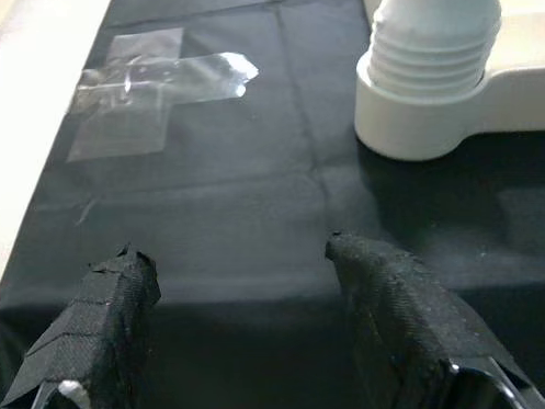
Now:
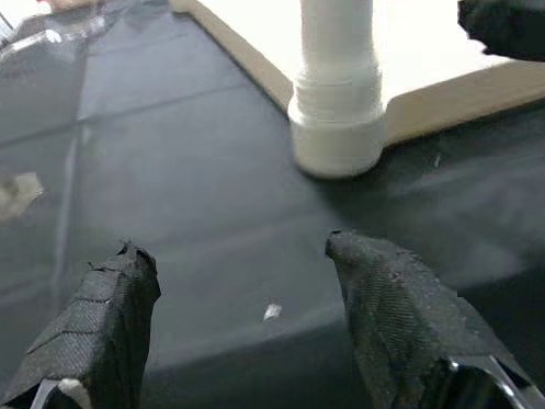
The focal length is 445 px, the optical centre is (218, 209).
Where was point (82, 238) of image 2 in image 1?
[342, 131]
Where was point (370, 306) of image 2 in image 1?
on the gripper
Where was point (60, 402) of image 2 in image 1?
on the gripper
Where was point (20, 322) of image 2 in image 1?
[304, 210]
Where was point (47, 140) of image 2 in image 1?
[251, 18]
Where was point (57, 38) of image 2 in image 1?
out of view
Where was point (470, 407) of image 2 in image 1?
on the gripper
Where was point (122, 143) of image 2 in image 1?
[347, 31]
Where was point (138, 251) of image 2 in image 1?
on the gripper
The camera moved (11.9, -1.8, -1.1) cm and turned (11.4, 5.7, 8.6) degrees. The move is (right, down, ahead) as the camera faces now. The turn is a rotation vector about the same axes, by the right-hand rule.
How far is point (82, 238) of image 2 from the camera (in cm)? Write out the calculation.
Same point in image 1: (342, 131)
Lens distortion: small
Corrected for the turn = (342, 131) rotated by (-11.4, -5.7, -8.6) degrees = (288, 207)
Shift in x = 288 − 82 = 206 px
Pixels from centre = 288 − 218 = 70 px
Depth = (focal length × move right − pixels from centre × move ahead) / shift = (445 × 11.9 − 70 × (-1.1)) / 206 = (5295.5 − (-77)) / 206 = 5372.5 / 206 = 26.1 cm
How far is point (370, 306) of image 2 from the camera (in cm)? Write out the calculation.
Same point in image 1: it moves with the camera, so can't triangulate
Depth by eye ≈ 8.5 cm
